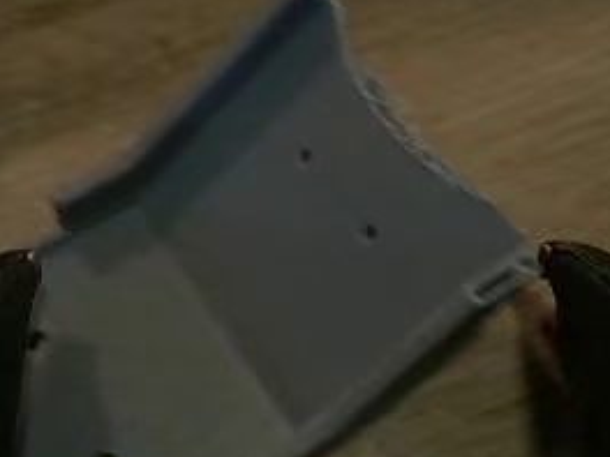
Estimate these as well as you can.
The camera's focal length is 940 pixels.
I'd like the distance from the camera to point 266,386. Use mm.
118mm.
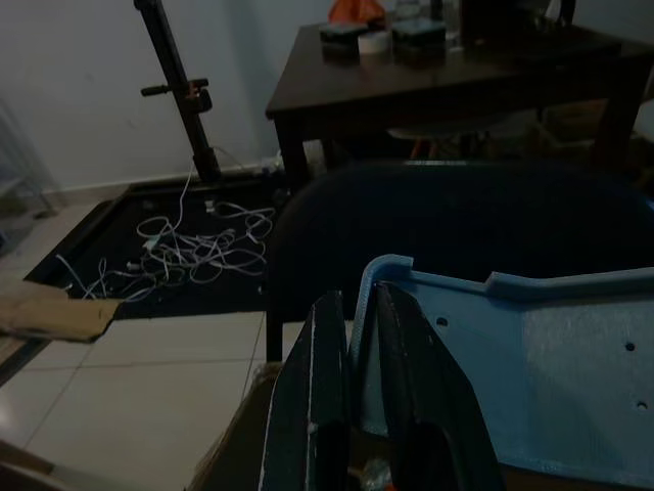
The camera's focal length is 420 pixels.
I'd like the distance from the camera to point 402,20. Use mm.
1052mm.
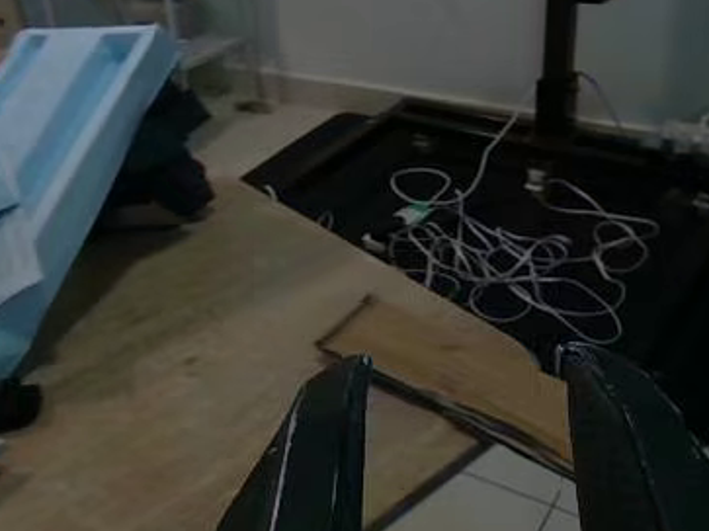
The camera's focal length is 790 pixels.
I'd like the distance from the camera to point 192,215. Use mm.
438mm.
